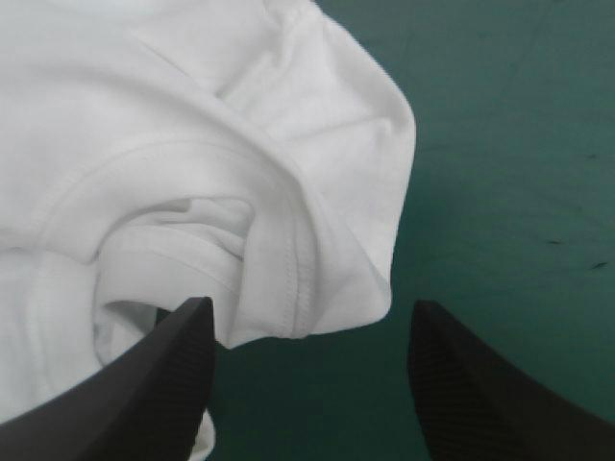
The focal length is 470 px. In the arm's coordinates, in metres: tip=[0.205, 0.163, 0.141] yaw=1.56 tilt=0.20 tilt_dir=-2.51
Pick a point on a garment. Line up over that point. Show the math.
Garment: at (202, 148)
Spot straight below the gripper: (323, 284)
Error right in the picture ≈ -0.043 m
Error up in the picture ≈ 0.043 m
Picture right, in the arm's axes = (cos(yaw), sin(yaw)) = (cos(1.56), sin(1.56)) = (0.011, 1.000)
Picture up, in the arm's axes = (-sin(yaw), cos(yaw)) = (-1.000, 0.011)
Move = error right * picture right + error up * picture up = -0.043 * (0.011, 1.000) + 0.043 * (-1.000, 0.011) = (-0.043, -0.043) m
Goal = tip + move = (0.205, 0.163) + (-0.043, -0.043) = (0.162, 0.120) m
Length of the move = sqrt((-0.043)^2 + (-0.043)^2) = 0.061 m
Already lined up (within 0.02 m)? 0.061 >= 0.02, so no
